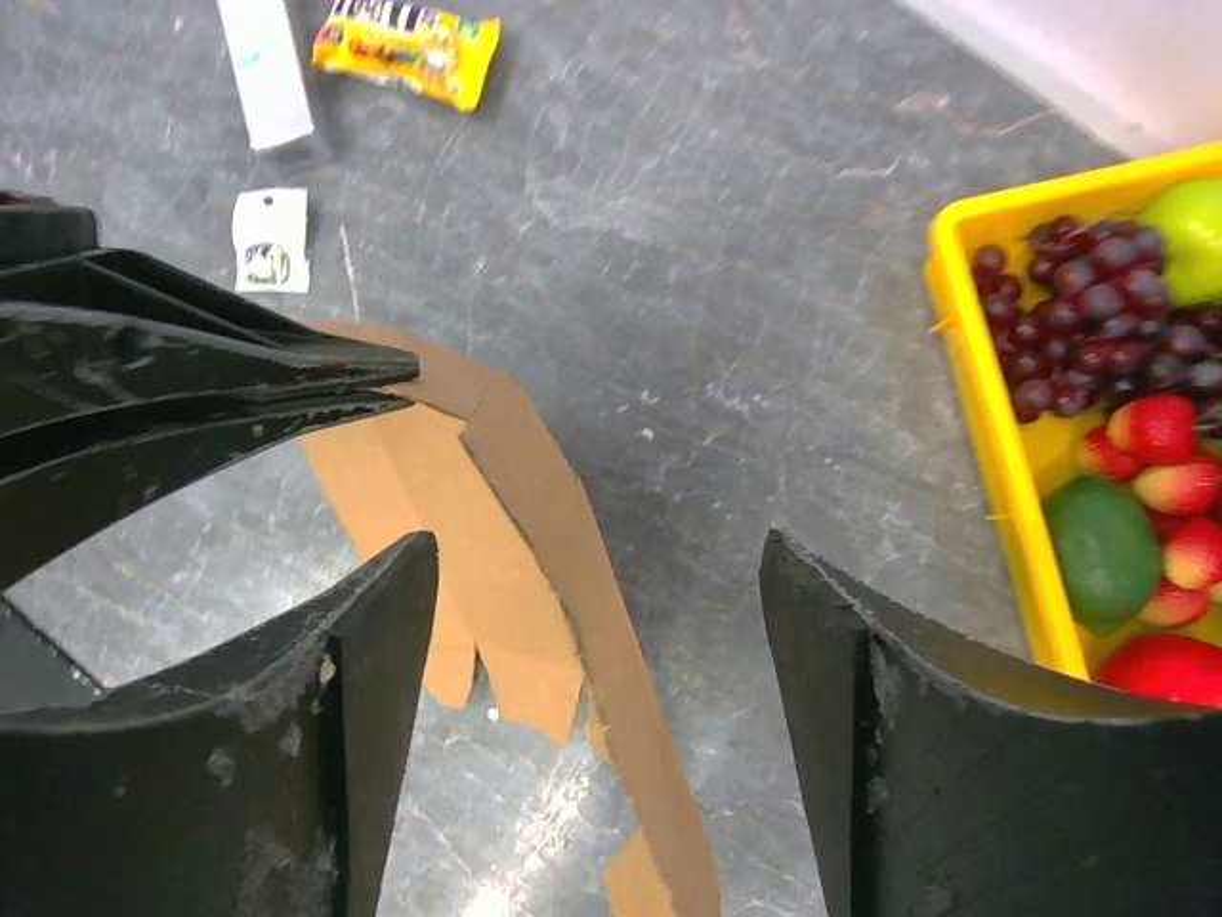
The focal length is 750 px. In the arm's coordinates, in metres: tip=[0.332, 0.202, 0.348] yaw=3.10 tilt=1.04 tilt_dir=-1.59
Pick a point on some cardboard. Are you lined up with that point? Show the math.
Cardboard: pixel (510, 491)
Where the gripper would land, going straight down: (619, 569)
Offset right in the picture ≈ -0.023 m
Offset up in the picture ≈ 0.016 m
Picture right, in the arm's axes = (cos(yaw), sin(yaw)) = (cos(3.10), sin(3.10)) = (-0.999, 0.042)
Picture up, in the arm's axes = (-sin(yaw), cos(yaw)) = (-0.042, -0.999)
Move = offset right × picture right + offset up × picture up = -0.023 × (-0.999, 0.042) + 0.016 × (-0.042, -0.999) = (0.022, -0.017) m
New position = tip + move = (0.332, 0.202) + (0.022, -0.017) = (0.354, 0.185) m
Distance to move = √(0.022² + (-0.017)²) = 0.028 m
Lined up (within 0.02 m)? 0.028 ≥ 0.02, so no
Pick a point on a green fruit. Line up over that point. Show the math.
Green fruit: pixel (1110, 554)
Where the gripper would land, going straight down: (619, 569)
Offset right in the picture ≈ 0.272 m
Offset up in the picture ≈ 0.002 m
Picture right, in the arm's axes = (cos(yaw), sin(yaw)) = (cos(3.10), sin(3.10)) = (-0.999, 0.042)
Picture up, in the arm's axes = (-sin(yaw), cos(yaw)) = (-0.042, -0.999)
Move = offset right × picture right + offset up × picture up = 0.272 × (-0.999, 0.042) + 0.002 × (-0.042, -0.999) = (-0.272, 0.009) m
New position = tip + move = (0.332, 0.202) + (-0.272, 0.009) = (0.060, 0.211) m
Distance to move = √((-0.272)² + 0.009²) = 0.272 m
Lined up to begin with (within 0.02 m)? 0.272 ≥ 0.02, so no
